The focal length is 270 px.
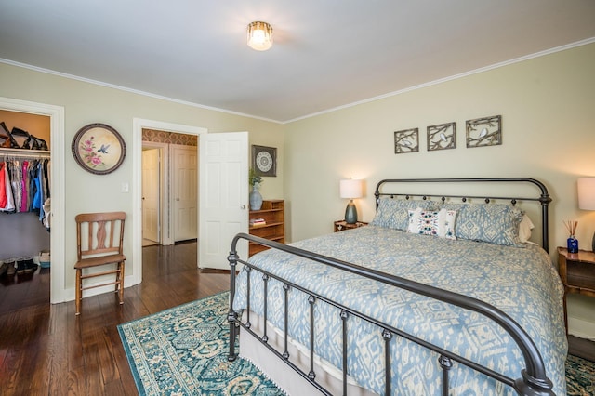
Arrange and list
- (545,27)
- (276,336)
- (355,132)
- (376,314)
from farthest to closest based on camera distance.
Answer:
(355,132) → (545,27) → (276,336) → (376,314)

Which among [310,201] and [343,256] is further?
[310,201]

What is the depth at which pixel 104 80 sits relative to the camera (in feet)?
10.2

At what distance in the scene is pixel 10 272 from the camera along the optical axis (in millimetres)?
3801

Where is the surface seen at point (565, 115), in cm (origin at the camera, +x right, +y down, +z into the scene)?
(244, -75, 243)

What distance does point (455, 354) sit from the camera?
0.89 metres

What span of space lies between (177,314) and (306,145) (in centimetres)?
331

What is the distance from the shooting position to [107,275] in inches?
129

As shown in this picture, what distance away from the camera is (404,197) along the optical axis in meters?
3.47

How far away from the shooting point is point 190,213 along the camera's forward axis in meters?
6.11

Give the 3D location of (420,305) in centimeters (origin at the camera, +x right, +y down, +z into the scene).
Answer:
(51, 45, 111)

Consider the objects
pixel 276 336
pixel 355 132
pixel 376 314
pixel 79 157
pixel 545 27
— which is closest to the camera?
pixel 376 314

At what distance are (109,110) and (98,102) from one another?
0.13 m

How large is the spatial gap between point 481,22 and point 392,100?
157cm

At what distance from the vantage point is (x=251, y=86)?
335 centimetres

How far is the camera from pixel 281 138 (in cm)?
521

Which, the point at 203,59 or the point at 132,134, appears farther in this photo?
the point at 132,134

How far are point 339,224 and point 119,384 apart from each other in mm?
2876

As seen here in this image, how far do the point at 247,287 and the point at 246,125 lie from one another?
3.42 metres

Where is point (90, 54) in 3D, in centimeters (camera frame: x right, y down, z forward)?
(-194, -135, 251)

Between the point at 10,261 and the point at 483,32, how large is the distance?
6478 millimetres

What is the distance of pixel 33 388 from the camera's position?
1684 millimetres

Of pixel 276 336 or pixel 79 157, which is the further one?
pixel 79 157
